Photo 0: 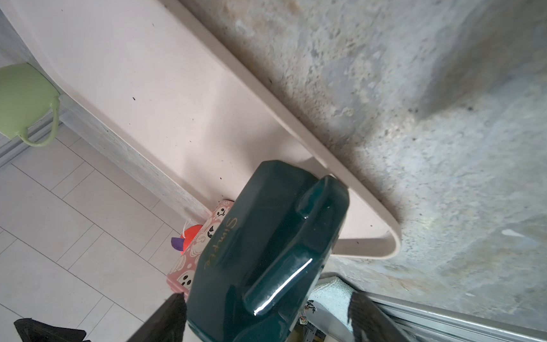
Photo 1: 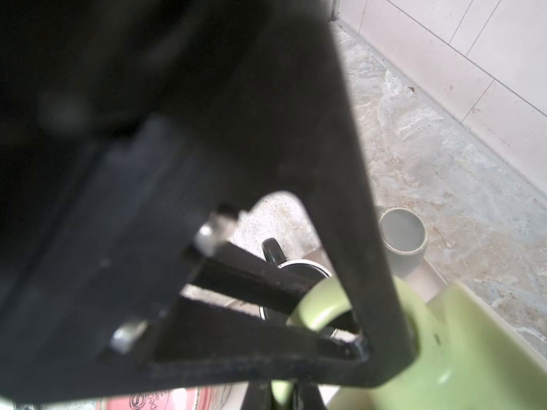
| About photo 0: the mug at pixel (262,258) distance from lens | 0.121 m |
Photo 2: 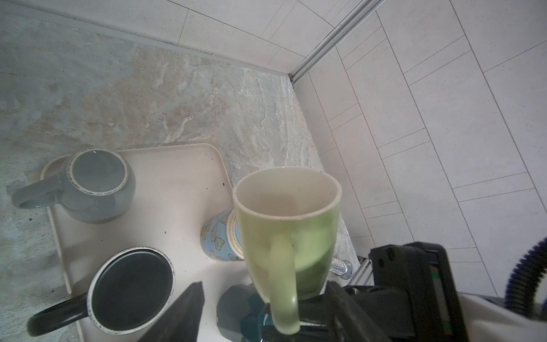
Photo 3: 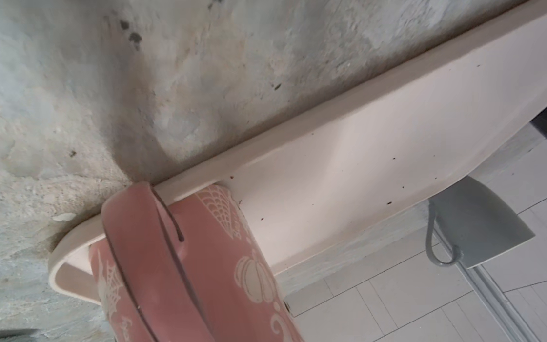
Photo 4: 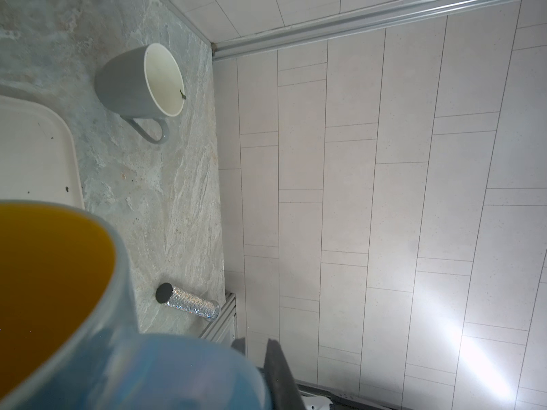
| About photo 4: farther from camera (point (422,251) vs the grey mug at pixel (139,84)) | Point (422,251) |
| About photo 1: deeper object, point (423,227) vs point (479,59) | Point (479,59) |
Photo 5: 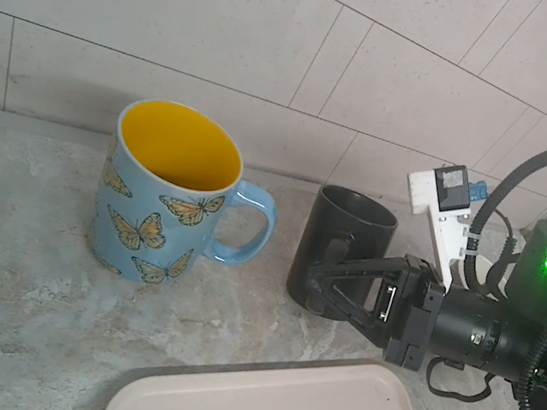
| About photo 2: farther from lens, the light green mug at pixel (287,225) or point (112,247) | Point (112,247) |
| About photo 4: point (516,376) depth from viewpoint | 0.670 m |
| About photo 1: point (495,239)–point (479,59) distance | 0.278 m |
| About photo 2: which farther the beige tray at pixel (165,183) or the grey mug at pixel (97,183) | The beige tray |
